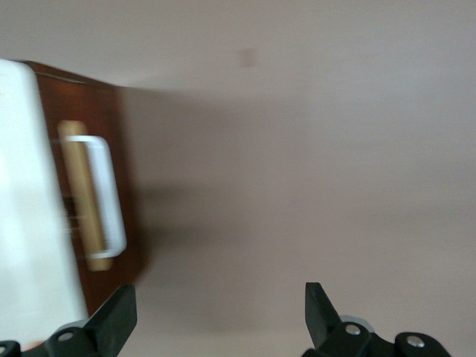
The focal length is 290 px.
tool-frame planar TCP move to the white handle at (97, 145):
Left by 7.6 inches; up by 2.5 inches.
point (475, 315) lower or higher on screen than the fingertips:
Lower.
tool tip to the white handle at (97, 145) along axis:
10.6 inches.
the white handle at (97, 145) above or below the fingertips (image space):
Above.
